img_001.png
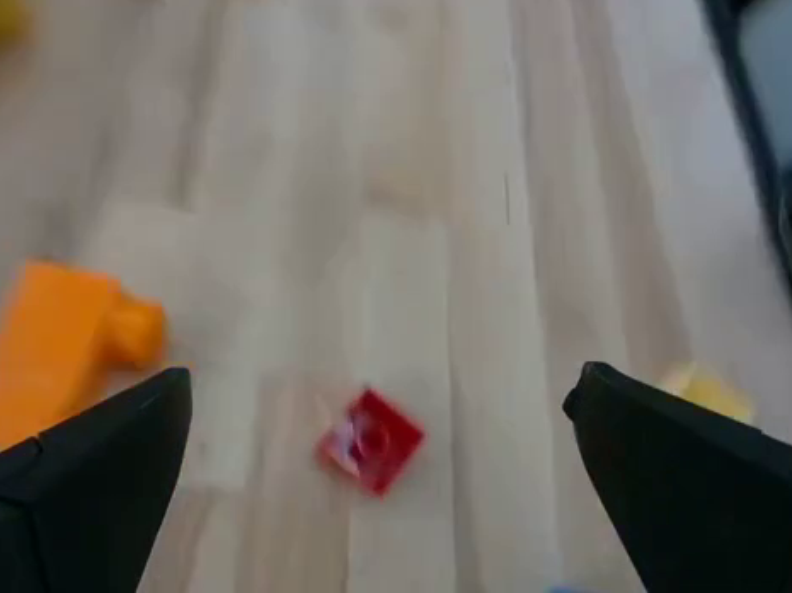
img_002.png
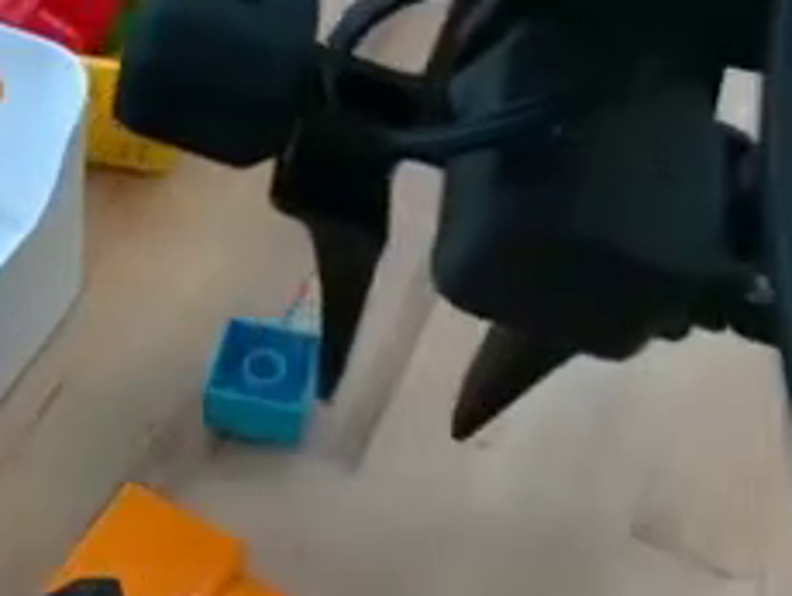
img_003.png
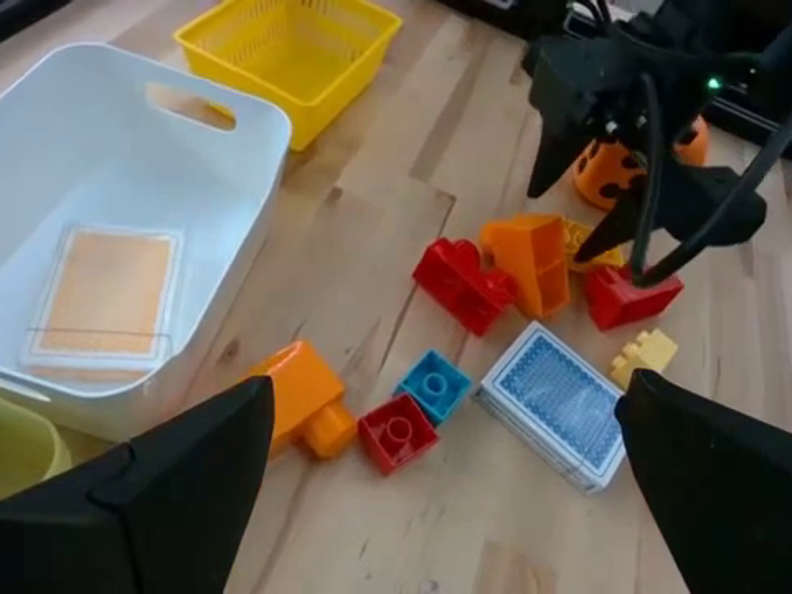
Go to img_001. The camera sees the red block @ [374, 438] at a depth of 22.1 centimeters.
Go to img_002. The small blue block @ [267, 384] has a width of 3.5 centimeters.
